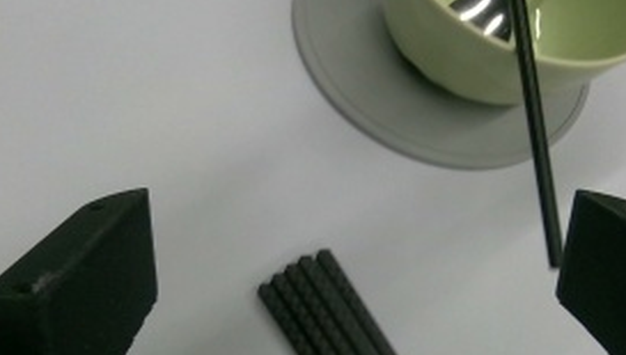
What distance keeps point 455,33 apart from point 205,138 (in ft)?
0.359

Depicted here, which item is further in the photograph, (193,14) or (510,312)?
(193,14)

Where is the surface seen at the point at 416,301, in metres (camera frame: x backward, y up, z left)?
(-0.202, -0.051, -0.042)

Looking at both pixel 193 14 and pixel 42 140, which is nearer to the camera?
pixel 42 140

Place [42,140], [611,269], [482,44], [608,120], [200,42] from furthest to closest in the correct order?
[608,120] → [200,42] → [42,140] → [482,44] → [611,269]

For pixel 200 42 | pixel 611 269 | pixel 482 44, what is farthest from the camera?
pixel 200 42

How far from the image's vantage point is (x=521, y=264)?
0.216m

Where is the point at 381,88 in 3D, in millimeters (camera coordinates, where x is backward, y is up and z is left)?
(-234, 42, -32)

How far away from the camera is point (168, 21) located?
0.235 m

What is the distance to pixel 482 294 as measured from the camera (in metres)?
0.208

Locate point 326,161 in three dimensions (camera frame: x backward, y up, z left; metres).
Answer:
(-0.220, 0.007, -0.006)

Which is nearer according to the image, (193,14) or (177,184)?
(177,184)

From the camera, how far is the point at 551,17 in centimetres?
25.0

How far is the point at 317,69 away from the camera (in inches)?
9.19

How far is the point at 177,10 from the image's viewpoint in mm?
239

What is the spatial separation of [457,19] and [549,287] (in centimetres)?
12.2

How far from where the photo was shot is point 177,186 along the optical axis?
20.4cm

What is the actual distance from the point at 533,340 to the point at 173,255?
0.494ft

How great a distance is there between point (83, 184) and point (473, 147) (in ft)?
0.557

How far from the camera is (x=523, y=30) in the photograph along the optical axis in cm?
16.9

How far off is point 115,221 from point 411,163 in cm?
16.7

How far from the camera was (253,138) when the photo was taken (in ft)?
0.715

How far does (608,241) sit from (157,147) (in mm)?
173
